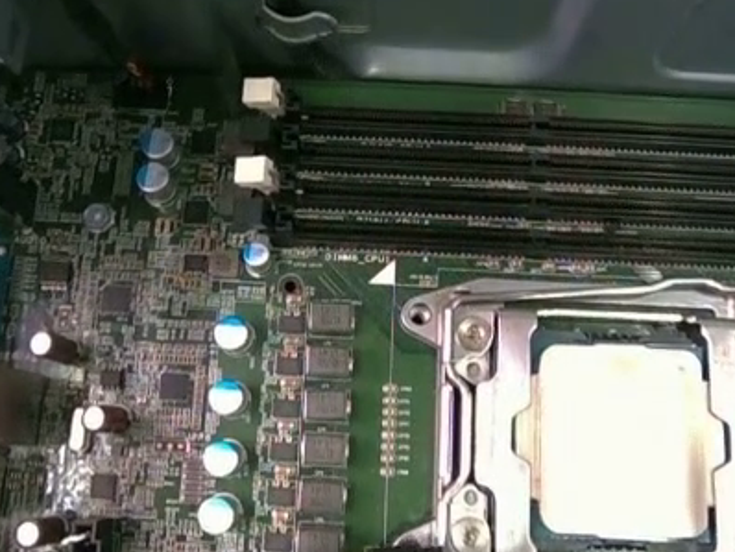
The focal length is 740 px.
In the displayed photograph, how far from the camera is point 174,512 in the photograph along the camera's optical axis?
16.9 centimetres

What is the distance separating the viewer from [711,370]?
0.171 meters

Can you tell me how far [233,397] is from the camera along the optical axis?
0.546 feet

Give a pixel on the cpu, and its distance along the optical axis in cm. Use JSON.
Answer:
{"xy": [621, 440], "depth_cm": 16.7}

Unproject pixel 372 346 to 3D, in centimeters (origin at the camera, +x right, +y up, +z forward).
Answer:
(0.1, -1.7, 17.9)

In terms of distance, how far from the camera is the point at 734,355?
0.173m

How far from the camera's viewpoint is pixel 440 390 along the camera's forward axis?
0.173 metres

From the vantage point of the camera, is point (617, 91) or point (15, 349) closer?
point (15, 349)

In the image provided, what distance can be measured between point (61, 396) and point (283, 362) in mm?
54

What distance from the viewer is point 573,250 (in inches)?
7.23

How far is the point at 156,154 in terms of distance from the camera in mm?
181

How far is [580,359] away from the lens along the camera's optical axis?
17.1 centimetres

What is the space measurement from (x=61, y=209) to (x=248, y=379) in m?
0.065

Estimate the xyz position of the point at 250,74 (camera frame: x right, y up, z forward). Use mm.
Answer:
(-31, 53, 195)

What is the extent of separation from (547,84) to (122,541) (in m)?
0.157

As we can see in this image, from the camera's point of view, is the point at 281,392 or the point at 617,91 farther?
the point at 617,91

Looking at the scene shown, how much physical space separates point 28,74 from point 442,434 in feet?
0.466

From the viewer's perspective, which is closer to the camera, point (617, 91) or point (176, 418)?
point (176, 418)
